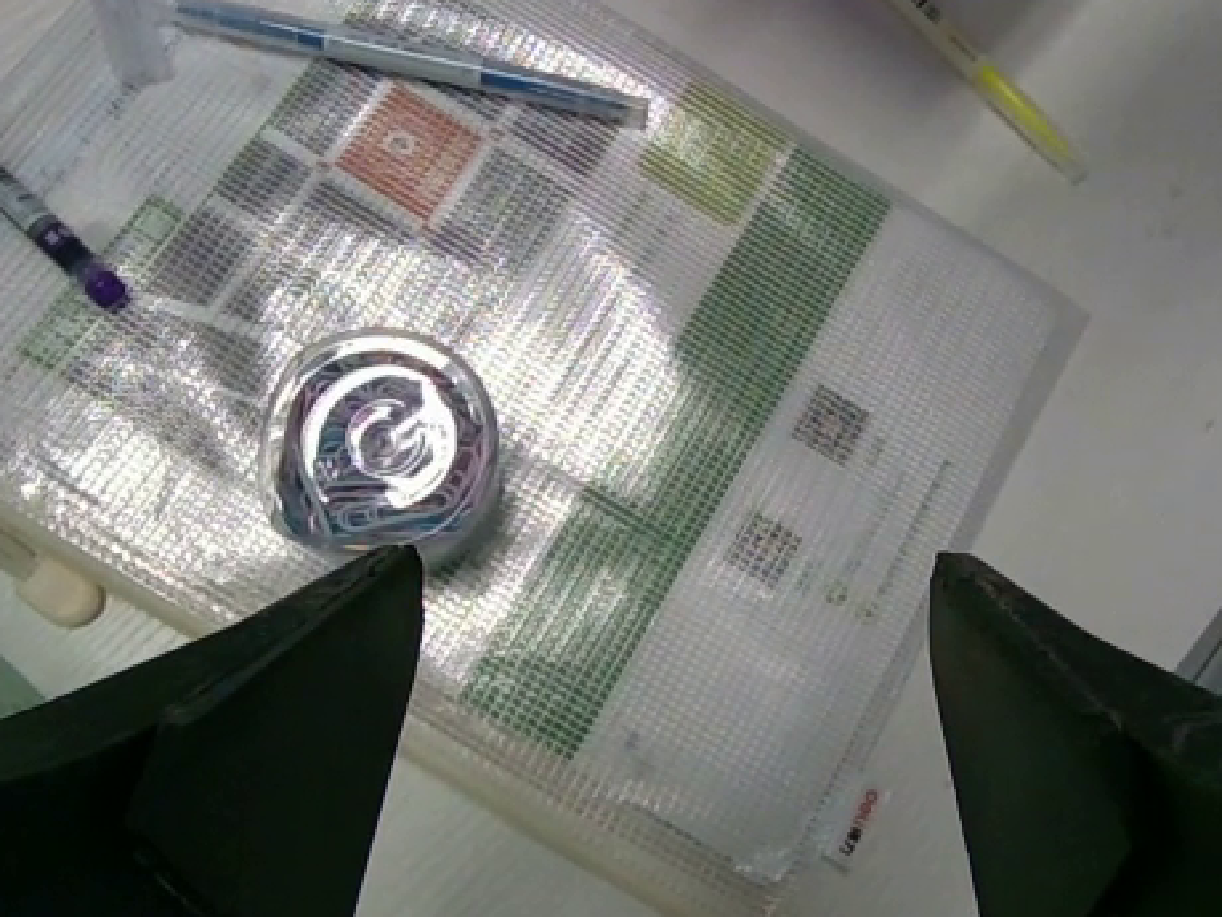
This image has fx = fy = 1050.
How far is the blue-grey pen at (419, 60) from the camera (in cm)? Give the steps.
Actual span: about 15.1 cm
Opposite edges: (168, 6), (645, 110)
Span in pixels = sqrt((645 - 168)^2 + (110 - 6)^2) = 488 px
Distance from the camera = focal length * actual span / span in pixels = 1050 * 15.1 / 488 = 32.5 cm
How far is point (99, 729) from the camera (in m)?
0.083
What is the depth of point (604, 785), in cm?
30.0
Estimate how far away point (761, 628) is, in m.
0.318
